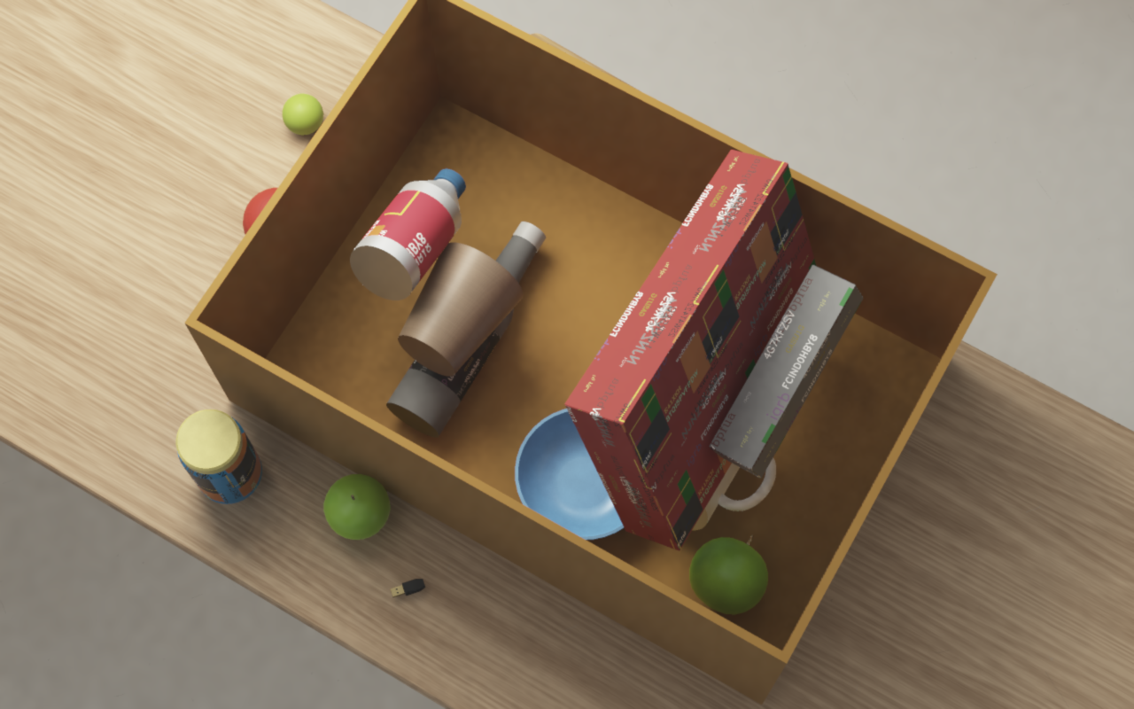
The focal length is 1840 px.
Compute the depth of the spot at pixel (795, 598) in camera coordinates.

Around 1.76 m

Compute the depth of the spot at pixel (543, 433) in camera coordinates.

Around 1.78 m

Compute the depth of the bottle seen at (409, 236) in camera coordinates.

Around 1.68 m

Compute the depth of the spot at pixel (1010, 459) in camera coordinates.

Around 1.80 m

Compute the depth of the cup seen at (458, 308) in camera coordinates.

Around 1.70 m

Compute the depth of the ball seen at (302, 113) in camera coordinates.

Around 1.89 m

